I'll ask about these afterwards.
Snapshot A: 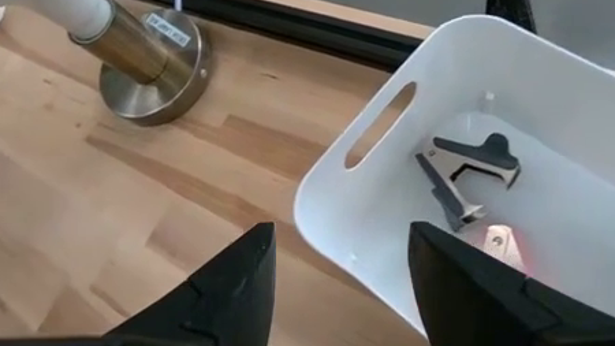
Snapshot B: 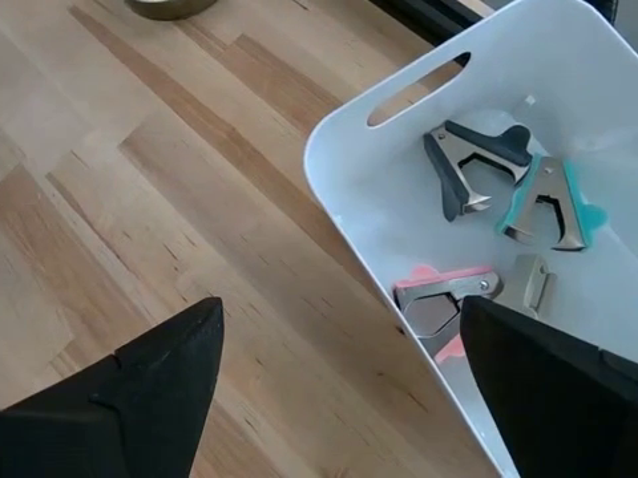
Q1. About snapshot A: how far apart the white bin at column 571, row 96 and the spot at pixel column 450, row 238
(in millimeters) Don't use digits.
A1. One hundred fifty-four millimetres.

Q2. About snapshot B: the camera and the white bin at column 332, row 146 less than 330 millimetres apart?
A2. Yes.

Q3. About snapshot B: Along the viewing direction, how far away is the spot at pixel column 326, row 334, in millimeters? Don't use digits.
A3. Two hundred thirty-eight millimetres.

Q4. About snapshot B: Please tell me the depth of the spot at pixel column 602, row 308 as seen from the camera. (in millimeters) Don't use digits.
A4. Two hundred twenty-five millimetres.

